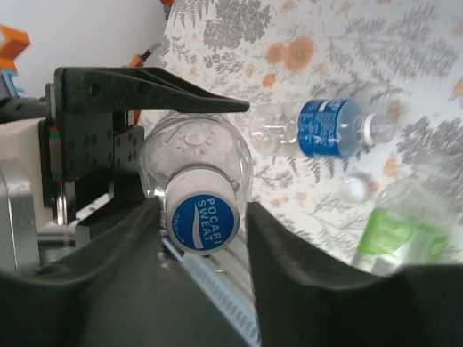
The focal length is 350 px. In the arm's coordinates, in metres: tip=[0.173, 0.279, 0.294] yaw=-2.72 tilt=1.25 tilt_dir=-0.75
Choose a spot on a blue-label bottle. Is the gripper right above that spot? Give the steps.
Blue-label bottle: pixel (326, 127)
Going straight down, the gripper lands at: (411, 218)
Gap right in the image ≈ -0.068 m
Gap up in the image ≈ 0.093 m
Image right, in the arm's axes = (cos(yaw), sin(yaw)) = (cos(-2.72), sin(-2.72)) = (-0.912, -0.409)
Image up, in the arm's axes = (-sin(yaw), cos(yaw)) = (0.409, -0.912)
Move = gap right * image right + gap up * image up = -0.068 * (-0.912, -0.409) + 0.093 * (0.409, -0.912) = (0.100, -0.057) m
Target = tip + move = (0.173, 0.279) + (0.100, -0.057) = (0.273, 0.222) m
Distance to move = sqrt(0.100^2 + (-0.057)^2) = 0.115 m
Lined up (within 0.02 m)? 0.115 >= 0.02, so no
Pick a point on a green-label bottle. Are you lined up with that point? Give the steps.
Green-label bottle: pixel (397, 226)
Going straight down, the gripper lands at: (411, 218)
Gap right in the image ≈ -0.010 m
Gap up in the image ≈ -0.006 m
Image right, in the arm's axes = (cos(yaw), sin(yaw)) = (cos(-2.72), sin(-2.72)) = (-0.912, -0.409)
Image up, in the arm's axes = (-sin(yaw), cos(yaw)) = (0.409, -0.912)
Move = gap right * image right + gap up * image up = -0.010 * (-0.912, -0.409) + (-0.006) * (0.409, -0.912) = (0.007, 0.010) m
Target = tip + move = (0.173, 0.279) + (0.007, 0.010) = (0.180, 0.289) m
Distance to move = sqrt(0.007^2 + 0.010^2) = 0.012 m
Lined up (within 0.02 m)? 0.012 < 0.02, so yes
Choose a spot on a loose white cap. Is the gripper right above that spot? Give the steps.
Loose white cap: pixel (354, 188)
Going straight down, the gripper lands at: (411, 218)
Gap right in the image ≈ -0.074 m
Gap up in the image ≈ 0.036 m
Image right, in the arm's axes = (cos(yaw), sin(yaw)) = (cos(-2.72), sin(-2.72)) = (-0.912, -0.409)
Image up, in the arm's axes = (-sin(yaw), cos(yaw)) = (0.409, -0.912)
Move = gap right * image right + gap up * image up = -0.074 * (-0.912, -0.409) + 0.036 * (0.409, -0.912) = (0.082, -0.003) m
Target = tip + move = (0.173, 0.279) + (0.082, -0.003) = (0.255, 0.276) m
Distance to move = sqrt(0.082^2 + (-0.003)^2) = 0.082 m
Lined up (within 0.02 m)? 0.082 >= 0.02, so no
